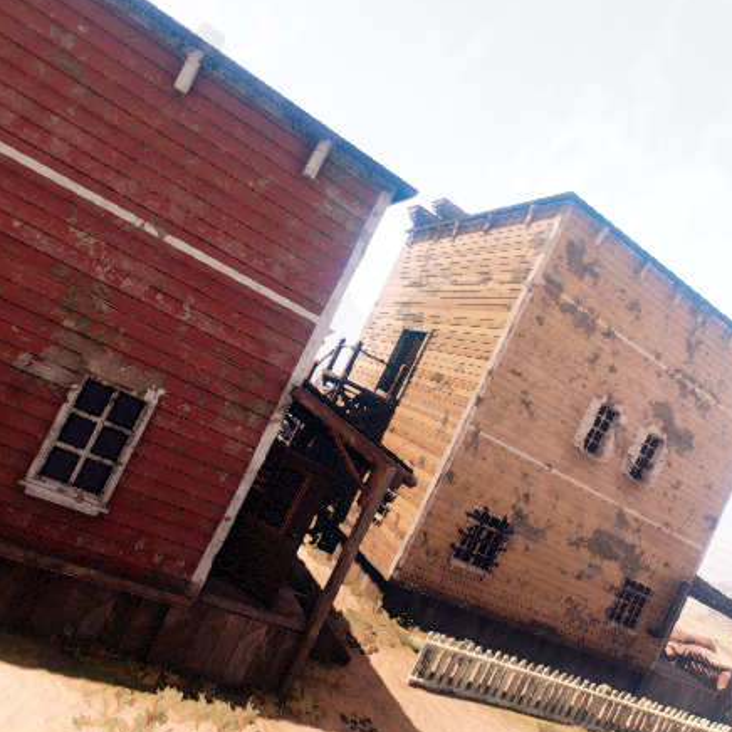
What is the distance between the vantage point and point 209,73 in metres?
6.19

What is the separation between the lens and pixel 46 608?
6.24 meters

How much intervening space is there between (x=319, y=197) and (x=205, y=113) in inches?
66.5

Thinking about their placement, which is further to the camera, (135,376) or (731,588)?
(731,588)

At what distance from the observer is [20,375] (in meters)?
5.74

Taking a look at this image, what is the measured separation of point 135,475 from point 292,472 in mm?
4261

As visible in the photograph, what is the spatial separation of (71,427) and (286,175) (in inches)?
328

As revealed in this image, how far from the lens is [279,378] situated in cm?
703

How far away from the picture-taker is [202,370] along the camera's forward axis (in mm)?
6585

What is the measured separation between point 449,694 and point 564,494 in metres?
6.33

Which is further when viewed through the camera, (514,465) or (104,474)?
(514,465)

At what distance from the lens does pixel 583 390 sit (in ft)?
48.1

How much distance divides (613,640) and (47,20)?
19.1 m

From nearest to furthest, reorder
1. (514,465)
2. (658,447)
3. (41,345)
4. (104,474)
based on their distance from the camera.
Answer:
1. (41,345)
2. (104,474)
3. (514,465)
4. (658,447)

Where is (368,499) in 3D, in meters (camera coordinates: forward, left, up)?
(7.63, -0.01, -1.88)

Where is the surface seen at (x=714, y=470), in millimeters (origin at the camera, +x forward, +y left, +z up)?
(17224, -10400, -3151)

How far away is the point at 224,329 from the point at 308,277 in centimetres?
129

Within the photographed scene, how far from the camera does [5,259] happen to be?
5538 millimetres

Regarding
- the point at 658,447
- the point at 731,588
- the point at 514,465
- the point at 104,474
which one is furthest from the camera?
the point at 731,588

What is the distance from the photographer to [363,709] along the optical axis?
333 inches

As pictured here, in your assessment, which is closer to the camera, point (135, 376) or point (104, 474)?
point (135, 376)

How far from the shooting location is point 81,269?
5.86 m

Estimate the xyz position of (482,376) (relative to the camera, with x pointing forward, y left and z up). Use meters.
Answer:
(13.38, -2.78, -0.25)
